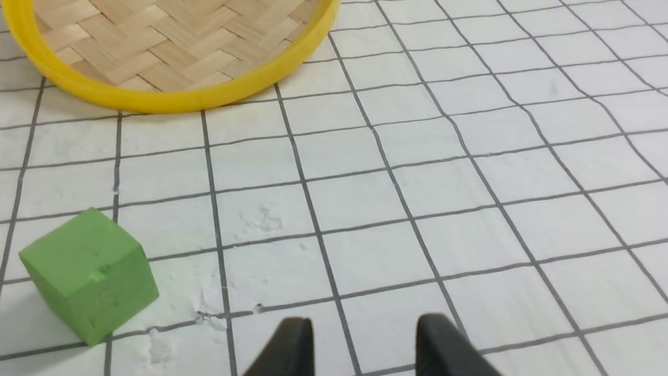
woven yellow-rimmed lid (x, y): (166, 20)
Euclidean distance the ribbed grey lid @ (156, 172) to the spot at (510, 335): Ribbed grey lid not visible.
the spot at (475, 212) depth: 30.6 centimeters.
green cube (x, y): (90, 273)
